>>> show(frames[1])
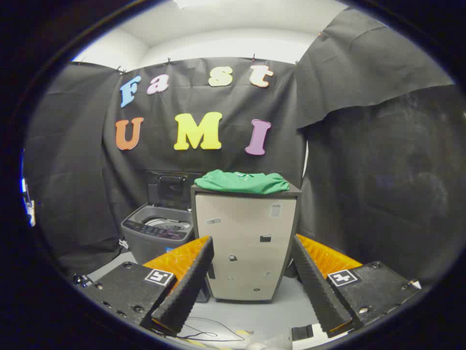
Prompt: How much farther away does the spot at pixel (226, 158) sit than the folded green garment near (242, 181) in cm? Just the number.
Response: 55.5

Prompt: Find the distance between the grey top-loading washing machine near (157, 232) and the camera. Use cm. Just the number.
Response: 61.6

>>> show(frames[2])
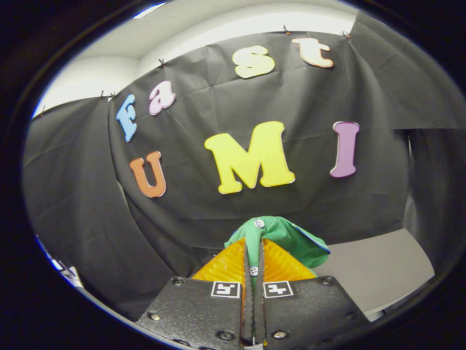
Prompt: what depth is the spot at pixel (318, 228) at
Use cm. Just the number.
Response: 66.3

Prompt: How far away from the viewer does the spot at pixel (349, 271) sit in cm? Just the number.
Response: 21.1

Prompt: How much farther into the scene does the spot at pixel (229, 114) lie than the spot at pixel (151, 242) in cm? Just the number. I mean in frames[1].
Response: 49.4

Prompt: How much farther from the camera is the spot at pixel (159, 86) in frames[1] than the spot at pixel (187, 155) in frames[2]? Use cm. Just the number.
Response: 26.7

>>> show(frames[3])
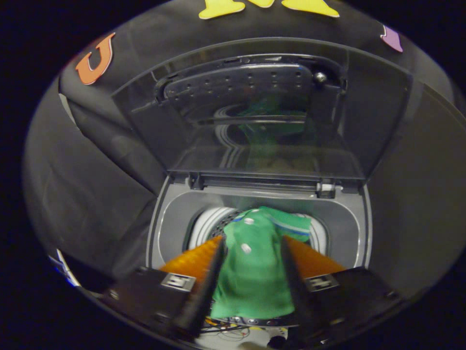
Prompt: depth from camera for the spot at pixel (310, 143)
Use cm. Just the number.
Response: 16.6

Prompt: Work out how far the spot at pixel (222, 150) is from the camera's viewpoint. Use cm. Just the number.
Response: 21.8

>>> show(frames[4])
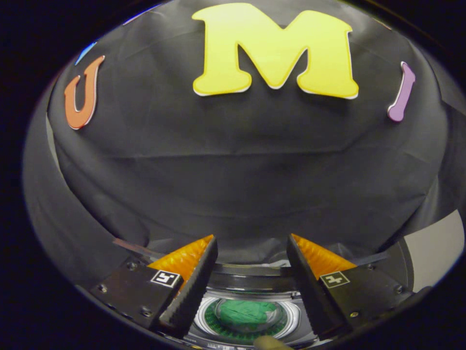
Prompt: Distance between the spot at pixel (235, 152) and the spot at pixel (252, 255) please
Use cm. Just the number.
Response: 58.7

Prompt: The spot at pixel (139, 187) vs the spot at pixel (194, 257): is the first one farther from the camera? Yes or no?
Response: Yes.

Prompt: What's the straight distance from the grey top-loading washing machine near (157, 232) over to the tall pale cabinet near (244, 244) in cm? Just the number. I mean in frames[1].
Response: 39.8

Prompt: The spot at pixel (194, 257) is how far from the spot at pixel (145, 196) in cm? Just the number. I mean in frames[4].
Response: 51.1

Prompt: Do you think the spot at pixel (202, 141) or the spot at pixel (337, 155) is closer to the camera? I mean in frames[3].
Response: spot at pixel (337, 155)

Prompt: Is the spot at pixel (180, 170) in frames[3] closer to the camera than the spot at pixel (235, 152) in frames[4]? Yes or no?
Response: Yes.

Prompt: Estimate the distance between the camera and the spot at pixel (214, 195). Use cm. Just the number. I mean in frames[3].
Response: 23.7

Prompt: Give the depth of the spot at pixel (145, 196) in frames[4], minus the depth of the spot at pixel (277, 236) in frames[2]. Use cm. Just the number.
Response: 37.8

